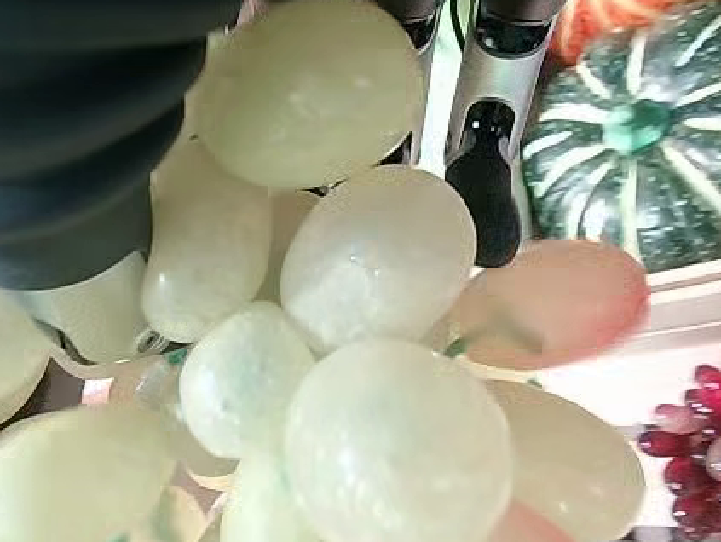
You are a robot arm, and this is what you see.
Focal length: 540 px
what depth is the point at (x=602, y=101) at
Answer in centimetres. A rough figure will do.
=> 47 centimetres
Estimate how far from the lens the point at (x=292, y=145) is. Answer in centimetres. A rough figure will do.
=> 8 centimetres
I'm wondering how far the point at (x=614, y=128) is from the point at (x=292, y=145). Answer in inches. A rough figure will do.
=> 17 inches
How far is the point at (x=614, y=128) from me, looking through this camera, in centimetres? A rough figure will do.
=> 45 centimetres
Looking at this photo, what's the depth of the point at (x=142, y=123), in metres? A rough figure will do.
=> 0.06 metres
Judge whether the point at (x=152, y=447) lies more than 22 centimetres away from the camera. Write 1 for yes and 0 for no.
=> 0
